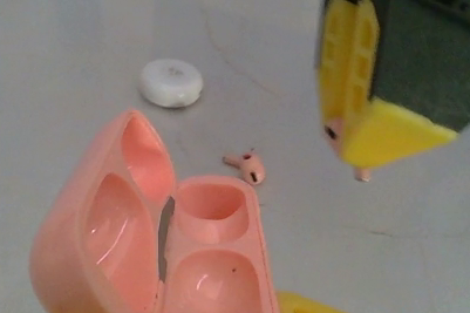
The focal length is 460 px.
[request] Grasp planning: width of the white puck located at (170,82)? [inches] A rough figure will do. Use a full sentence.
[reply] The white puck located at (170,82) has a width of 2 in.
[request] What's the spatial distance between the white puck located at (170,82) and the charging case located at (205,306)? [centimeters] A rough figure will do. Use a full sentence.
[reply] As the crow flies, the white puck located at (170,82) to the charging case located at (205,306) is 28 cm.
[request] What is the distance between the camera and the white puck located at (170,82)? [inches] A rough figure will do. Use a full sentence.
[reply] Along the camera's viewing axis, the white puck located at (170,82) is 14 in out.
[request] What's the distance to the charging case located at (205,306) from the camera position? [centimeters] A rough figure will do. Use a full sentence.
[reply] The distance between the lens and the charging case located at (205,306) is 8 cm.
